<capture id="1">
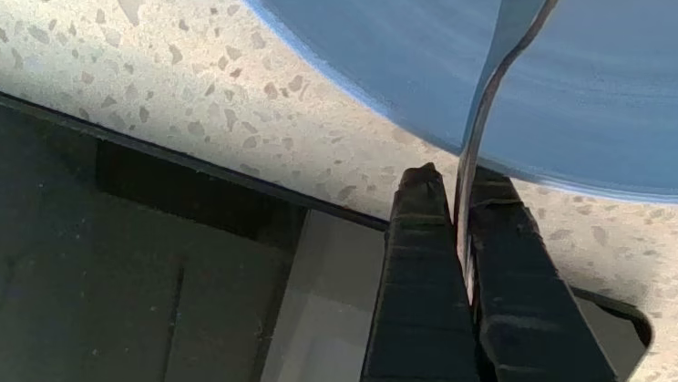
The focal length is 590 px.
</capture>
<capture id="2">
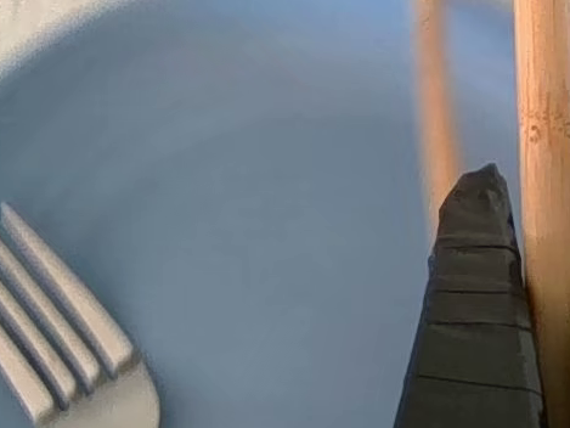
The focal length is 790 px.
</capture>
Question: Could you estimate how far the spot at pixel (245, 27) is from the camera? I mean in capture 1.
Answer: The camera is separated from the spot at pixel (245, 27) by 5.2 in.

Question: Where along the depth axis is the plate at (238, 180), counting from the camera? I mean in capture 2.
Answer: The distance between the lens and the plate at (238, 180) is 8.7 in.

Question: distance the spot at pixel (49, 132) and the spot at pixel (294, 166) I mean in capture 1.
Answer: The spot at pixel (49, 132) and the spot at pixel (294, 166) sit about 2.3 in from each other.

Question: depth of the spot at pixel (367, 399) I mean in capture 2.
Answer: The camera sees the spot at pixel (367, 399) at a depth of 8.1 in.

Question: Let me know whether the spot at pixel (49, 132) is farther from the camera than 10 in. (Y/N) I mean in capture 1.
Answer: N

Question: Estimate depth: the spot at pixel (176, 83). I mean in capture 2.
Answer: From the lens, the spot at pixel (176, 83) is about 8.7 in away.

